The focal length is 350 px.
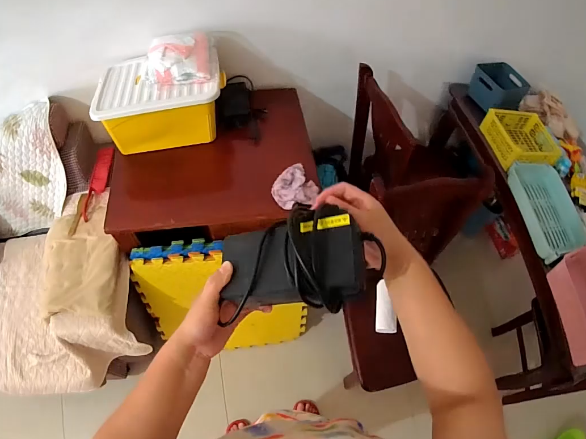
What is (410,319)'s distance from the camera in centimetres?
42.1

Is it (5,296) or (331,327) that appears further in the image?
(331,327)

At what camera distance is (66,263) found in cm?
99.1

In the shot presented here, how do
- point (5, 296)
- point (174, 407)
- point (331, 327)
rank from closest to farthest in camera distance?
1. point (174, 407)
2. point (5, 296)
3. point (331, 327)

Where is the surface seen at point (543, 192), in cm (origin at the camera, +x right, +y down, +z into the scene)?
(91.6, -10.6, 102.5)

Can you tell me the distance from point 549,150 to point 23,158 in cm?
206.2

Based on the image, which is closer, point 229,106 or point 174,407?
point 174,407

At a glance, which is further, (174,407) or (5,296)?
(5,296)

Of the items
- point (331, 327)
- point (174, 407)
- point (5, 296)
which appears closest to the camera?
point (174, 407)

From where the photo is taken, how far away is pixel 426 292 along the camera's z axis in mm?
409

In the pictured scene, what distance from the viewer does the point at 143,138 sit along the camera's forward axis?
0.984m

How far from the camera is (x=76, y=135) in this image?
106.1cm

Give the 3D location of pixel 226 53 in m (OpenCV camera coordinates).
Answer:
(-0.223, -0.597, 1.131)

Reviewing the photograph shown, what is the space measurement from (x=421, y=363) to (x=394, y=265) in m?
0.136

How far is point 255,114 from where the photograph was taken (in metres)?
1.117

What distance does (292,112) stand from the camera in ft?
3.661

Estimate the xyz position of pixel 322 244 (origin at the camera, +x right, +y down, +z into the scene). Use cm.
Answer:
(3.2, 2.8, 38.2)

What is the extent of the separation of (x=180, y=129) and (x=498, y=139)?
111.5 cm

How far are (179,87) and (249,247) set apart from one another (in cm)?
72.5

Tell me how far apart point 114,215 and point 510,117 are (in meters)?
1.477

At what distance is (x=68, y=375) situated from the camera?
939mm

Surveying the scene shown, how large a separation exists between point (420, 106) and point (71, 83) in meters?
1.481

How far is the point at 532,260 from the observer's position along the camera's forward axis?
979 millimetres
